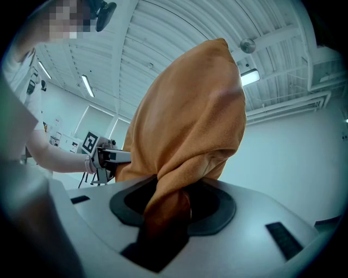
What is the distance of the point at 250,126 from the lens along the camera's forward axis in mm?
1649

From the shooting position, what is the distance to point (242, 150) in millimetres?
1638

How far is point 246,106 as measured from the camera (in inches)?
62.38

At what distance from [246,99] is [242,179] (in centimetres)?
180.0

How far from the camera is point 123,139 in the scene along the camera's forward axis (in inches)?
148.77

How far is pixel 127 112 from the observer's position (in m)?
3.693

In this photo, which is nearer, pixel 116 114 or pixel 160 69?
pixel 160 69

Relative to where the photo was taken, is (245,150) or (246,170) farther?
(245,150)

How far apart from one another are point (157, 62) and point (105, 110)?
147.98 inches

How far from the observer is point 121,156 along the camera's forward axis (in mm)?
171

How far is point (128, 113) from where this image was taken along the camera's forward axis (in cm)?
374.5

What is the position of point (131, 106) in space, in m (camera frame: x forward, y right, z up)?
(3.089, -1.772, 1.207)

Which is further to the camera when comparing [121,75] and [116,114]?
[116,114]

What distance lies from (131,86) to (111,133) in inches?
107.72

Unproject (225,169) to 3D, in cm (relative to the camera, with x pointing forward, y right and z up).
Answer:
(180.2, 130.8, -85.5)

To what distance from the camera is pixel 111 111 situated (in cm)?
350.4

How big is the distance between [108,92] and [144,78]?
6.091 feet
